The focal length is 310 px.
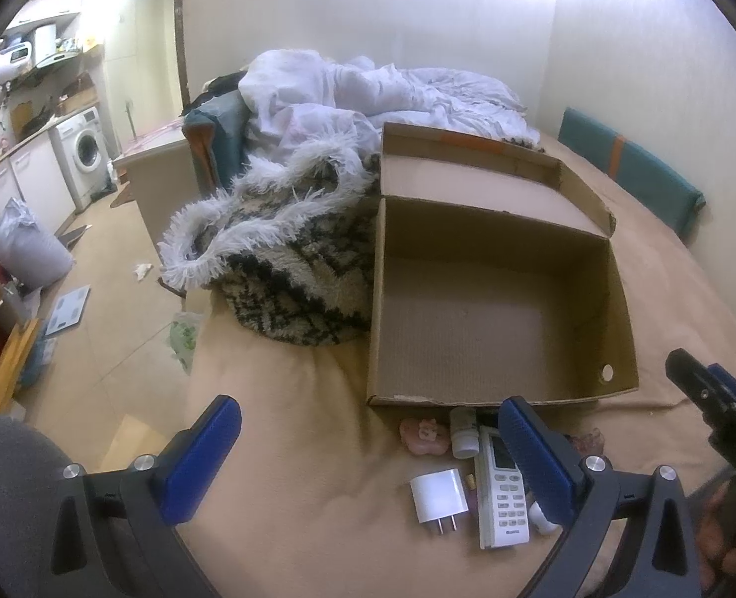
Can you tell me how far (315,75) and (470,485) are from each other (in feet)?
2.529

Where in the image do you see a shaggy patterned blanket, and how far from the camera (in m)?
[284,247], 0.325 m

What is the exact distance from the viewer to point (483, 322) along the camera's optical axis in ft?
1.112

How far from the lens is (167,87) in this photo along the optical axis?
7.390 feet

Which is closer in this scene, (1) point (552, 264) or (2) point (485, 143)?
(1) point (552, 264)

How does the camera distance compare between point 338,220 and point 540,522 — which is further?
point 338,220

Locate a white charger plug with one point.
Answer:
[437,498]

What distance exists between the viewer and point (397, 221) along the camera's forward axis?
0.991 ft

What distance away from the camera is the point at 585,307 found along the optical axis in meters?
0.325

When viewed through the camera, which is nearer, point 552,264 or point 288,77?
point 552,264

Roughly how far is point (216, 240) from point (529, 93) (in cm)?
199.2

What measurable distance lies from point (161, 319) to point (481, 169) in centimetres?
113.2

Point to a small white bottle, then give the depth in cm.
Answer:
(463,433), 25.1 cm

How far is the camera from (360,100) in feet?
2.583

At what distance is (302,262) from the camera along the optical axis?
0.321 meters

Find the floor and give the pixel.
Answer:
(100, 327)

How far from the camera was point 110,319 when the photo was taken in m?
0.938

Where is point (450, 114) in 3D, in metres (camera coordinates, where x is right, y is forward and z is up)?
(0.312, 0.990, 0.709)

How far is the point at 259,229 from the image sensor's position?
324mm

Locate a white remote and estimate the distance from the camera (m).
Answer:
[502, 490], 0.207 m

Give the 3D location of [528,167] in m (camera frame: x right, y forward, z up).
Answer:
(0.246, 0.395, 0.206)

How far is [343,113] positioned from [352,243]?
0.328 meters
